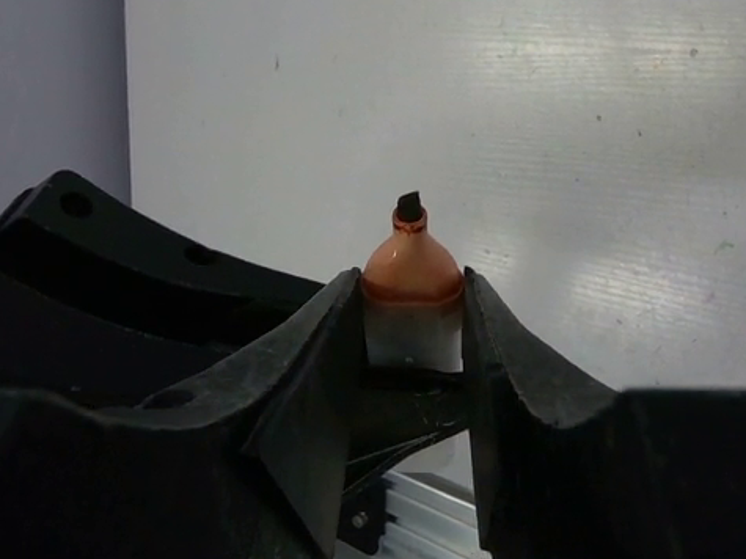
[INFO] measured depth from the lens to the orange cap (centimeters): 13.3
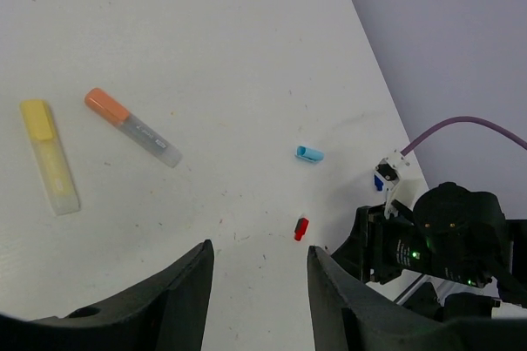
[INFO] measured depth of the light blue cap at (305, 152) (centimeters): 52.7
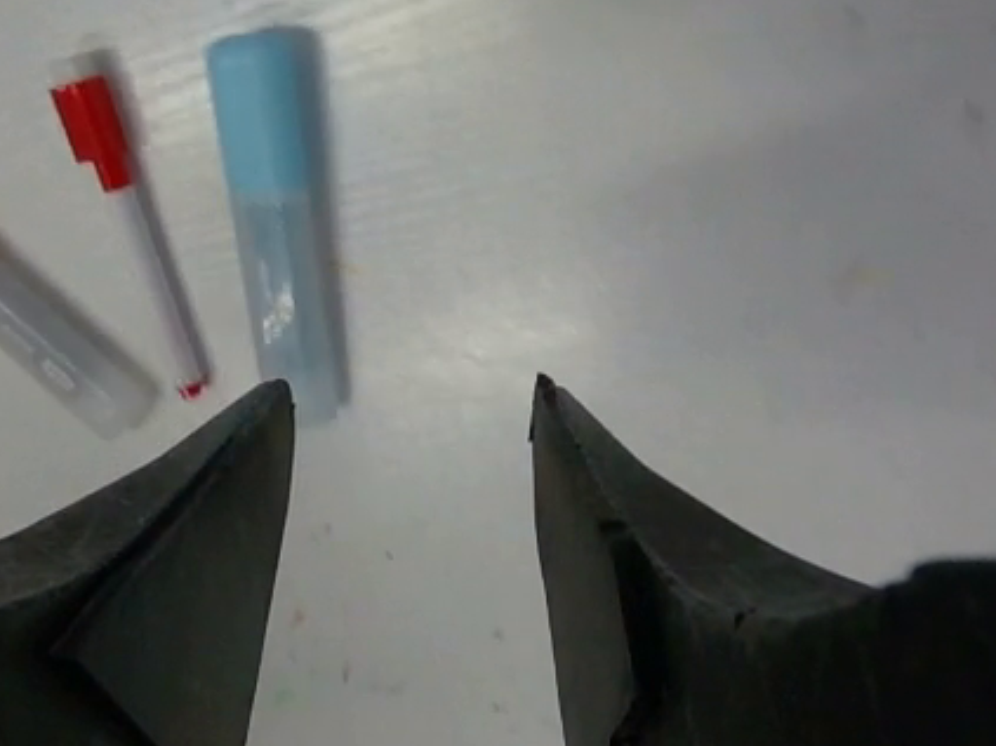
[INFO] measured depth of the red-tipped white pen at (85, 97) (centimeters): 26.6
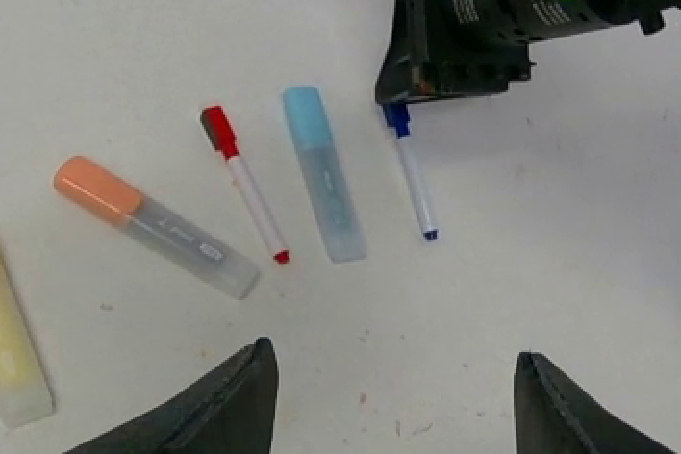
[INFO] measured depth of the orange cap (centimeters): 40.2
